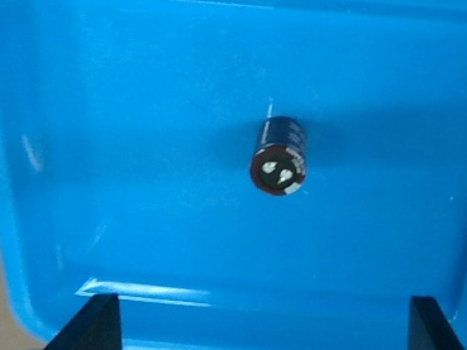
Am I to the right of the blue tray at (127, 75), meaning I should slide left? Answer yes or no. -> Yes.
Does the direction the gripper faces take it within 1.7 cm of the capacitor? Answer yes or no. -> No.
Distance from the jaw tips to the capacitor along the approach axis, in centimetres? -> Along the gripper's pointing direction, the capacitor lies ahead of the fingertips by 9.7 cm.
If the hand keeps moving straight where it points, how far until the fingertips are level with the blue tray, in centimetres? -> The axial distance from the jaws to the blue tray is 13.4 cm.
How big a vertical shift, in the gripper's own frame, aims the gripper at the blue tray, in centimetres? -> In the eye-in-hand camera, the up/down gap between the gripper's aim and the blue tray is 8.8 cm up.
